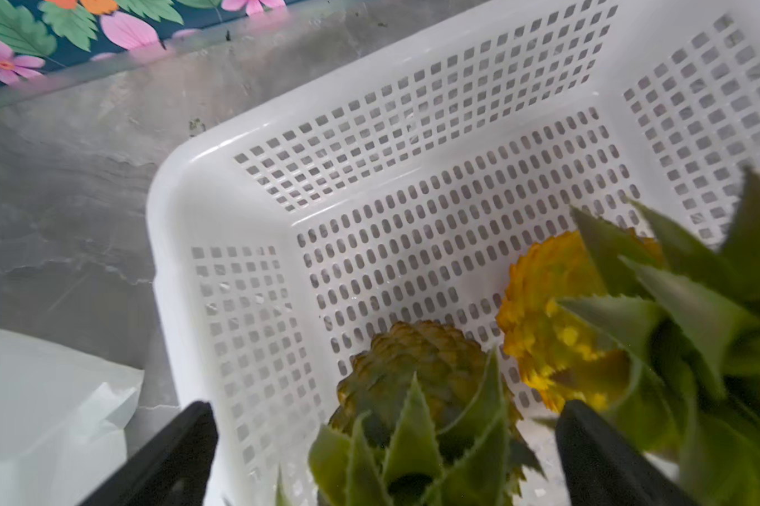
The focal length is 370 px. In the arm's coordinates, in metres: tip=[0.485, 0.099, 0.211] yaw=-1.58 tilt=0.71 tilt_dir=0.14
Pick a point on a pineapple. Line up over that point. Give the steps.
Pineapple: pixel (758, 394)
Going straight down, the gripper lands at: (408, 346)
Offset right in the image ≈ 0.098 m
Offset up in the image ≈ 0.007 m, after correcting for the viewing angle (in raw pixels, the point is below the landing spot)
Image right, in the arm's axes = (cos(yaw), sin(yaw)) = (cos(-1.58), sin(-1.58)) = (-0.009, -1.000)
Image up, in the arm's axes = (-sin(yaw), cos(yaw)) = (1.000, -0.009)
Move = offset right * image right + offset up * image up = 0.098 * (-0.009, -1.000) + 0.007 * (1.000, -0.009) = (0.006, -0.098) m
New position = tip + move = (0.485, 0.099) + (0.006, -0.098) = (0.491, 0.001) m
Distance to move = sqrt(0.006^2 + (-0.098)^2) = 0.098 m
Already lined up (within 0.02 m)? 0.098 >= 0.02, so no
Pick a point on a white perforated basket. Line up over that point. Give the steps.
White perforated basket: pixel (353, 211)
Going straight down, the gripper lands at: (408, 346)
Offset right in the image ≈ -0.042 m
Offset up in the image ≈ 0.095 m
Image right, in the arm's axes = (cos(yaw), sin(yaw)) = (cos(-1.58), sin(-1.58)) = (-0.009, -1.000)
Image up, in the arm's axes = (-sin(yaw), cos(yaw)) = (1.000, -0.009)
Move = offset right * image right + offset up * image up = -0.042 * (-0.009, -1.000) + 0.095 * (1.000, -0.009) = (0.095, 0.041) m
New position = tip + move = (0.485, 0.099) + (0.095, 0.041) = (0.580, 0.140) m
Distance to move = sqrt(0.095^2 + 0.041^2) = 0.103 m
Already lined up (within 0.02 m)? 0.103 >= 0.02, so no
